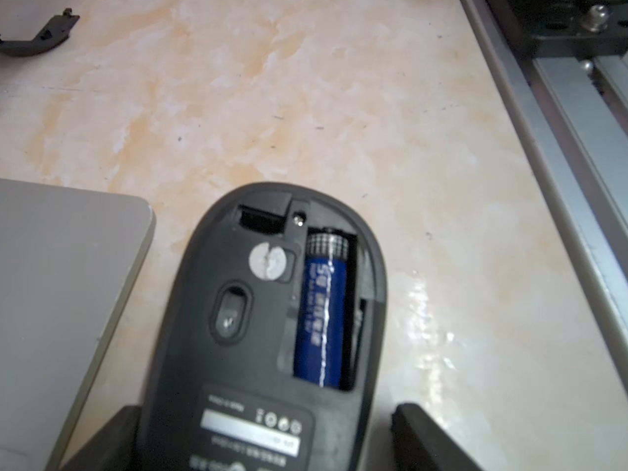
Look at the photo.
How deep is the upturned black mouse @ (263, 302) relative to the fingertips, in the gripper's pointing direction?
The upturned black mouse @ (263, 302): 1.2 cm.
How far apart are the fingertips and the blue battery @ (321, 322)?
The blue battery @ (321, 322) is 3.2 cm away.
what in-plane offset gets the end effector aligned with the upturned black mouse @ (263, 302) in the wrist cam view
Approximately 0.1 cm left and 3.1 cm up.
